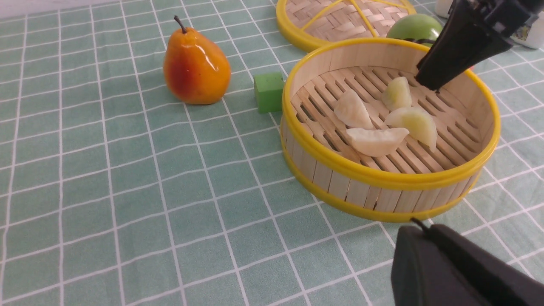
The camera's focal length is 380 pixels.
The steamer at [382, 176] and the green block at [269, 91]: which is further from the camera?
The green block.

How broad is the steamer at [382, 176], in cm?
21.2 cm.

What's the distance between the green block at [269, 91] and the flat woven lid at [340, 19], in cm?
21.0 cm.

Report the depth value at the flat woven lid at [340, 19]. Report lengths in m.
0.581 m.

